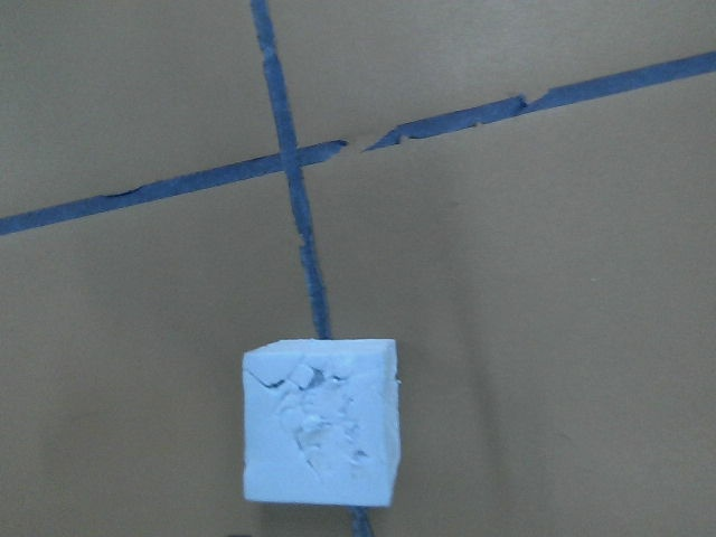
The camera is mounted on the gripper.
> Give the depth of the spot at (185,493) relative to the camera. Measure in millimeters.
It's roughly 281 mm from the lens.
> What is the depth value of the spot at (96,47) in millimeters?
The depth is 301 mm.
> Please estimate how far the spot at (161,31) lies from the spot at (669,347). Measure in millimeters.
It's about 320 mm.
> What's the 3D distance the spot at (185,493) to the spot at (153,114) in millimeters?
~212 mm
